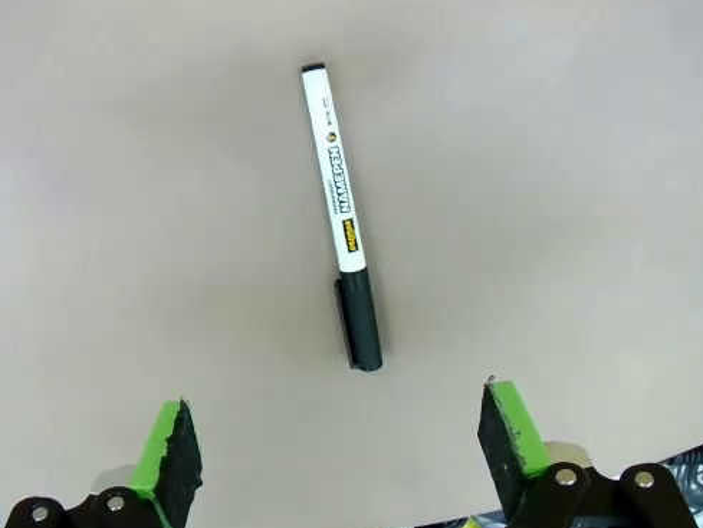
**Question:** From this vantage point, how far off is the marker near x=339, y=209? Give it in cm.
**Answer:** Around 21.7 centimeters.

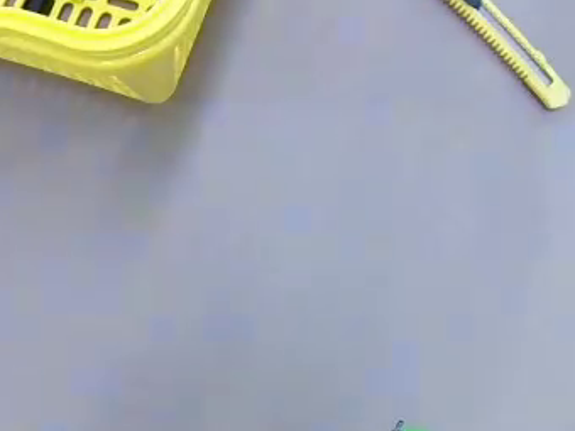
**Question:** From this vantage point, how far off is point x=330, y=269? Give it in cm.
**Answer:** Around 36.8 centimeters.

